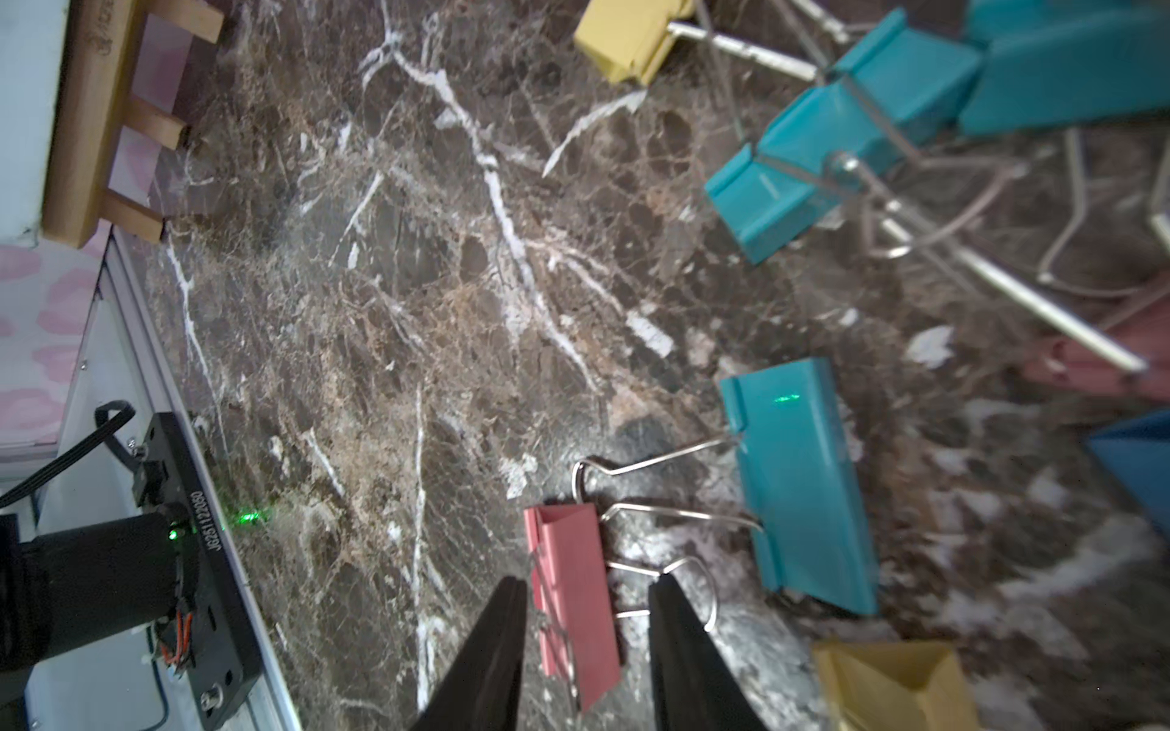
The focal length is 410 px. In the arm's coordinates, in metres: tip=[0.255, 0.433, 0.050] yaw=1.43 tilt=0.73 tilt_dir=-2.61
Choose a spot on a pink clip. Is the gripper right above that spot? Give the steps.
Pink clip: at (573, 601)
Going straight down, the gripper lands at: (641, 550)
Error right in the picture ≈ -0.016 m
Error up in the picture ≈ -0.011 m
Picture right, in the arm's axes = (cos(yaw), sin(yaw)) = (cos(1.43), sin(1.43)) = (0.140, 0.990)
Picture up, in the arm's axes = (-sin(yaw), cos(yaw)) = (-0.990, 0.140)
Move = error right × picture right + error up × picture up = -0.016 × (0.140, 0.990) + (-0.011) × (-0.990, 0.140) = (0.009, -0.017) m
New position = tip + move = (0.255, 0.433) + (0.009, -0.017) = (0.264, 0.416) m
Length of the move = √(0.009² + (-0.017)²) = 0.019 m
Lined up (within 0.02 m)? 0.019 < 0.02, so yes
